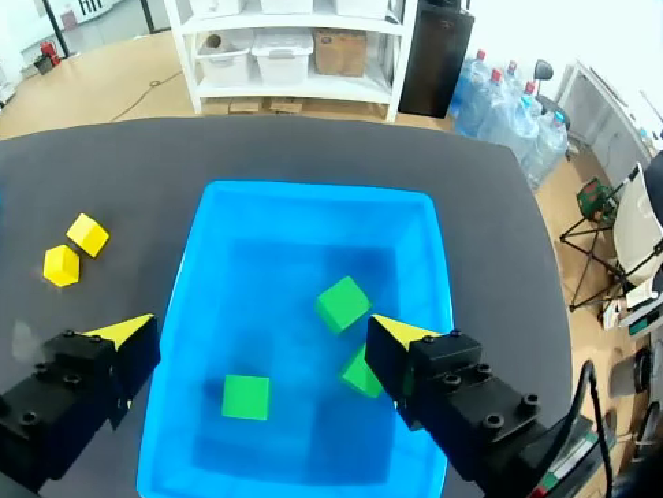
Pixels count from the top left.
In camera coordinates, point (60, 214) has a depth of 242 millimeters.
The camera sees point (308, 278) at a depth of 242 millimeters.
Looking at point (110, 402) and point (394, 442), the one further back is point (394, 442).
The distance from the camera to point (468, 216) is 298 millimeters.
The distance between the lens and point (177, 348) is 151 millimeters.
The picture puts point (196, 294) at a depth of 178 millimeters.
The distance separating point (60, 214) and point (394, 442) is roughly 436 millimeters.
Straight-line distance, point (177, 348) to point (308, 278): 122 millimeters.
